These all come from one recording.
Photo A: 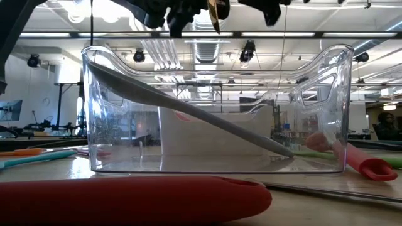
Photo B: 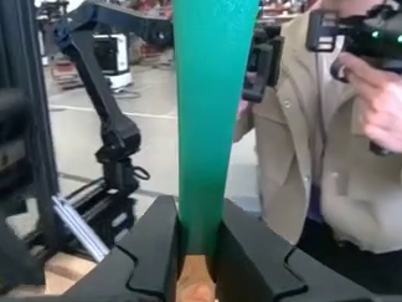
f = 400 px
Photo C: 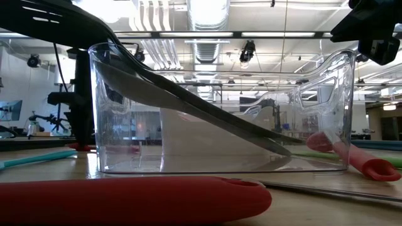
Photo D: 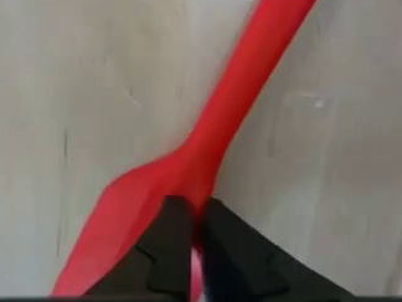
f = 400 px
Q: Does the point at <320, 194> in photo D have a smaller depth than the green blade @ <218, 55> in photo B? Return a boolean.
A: false
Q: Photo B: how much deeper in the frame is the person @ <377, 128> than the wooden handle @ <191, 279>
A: about 13.6 in
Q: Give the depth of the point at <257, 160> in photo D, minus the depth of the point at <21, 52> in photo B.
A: -18.1 in
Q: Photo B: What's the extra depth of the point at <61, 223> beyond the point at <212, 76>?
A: about 23.9 in
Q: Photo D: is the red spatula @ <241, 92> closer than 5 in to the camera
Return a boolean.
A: true
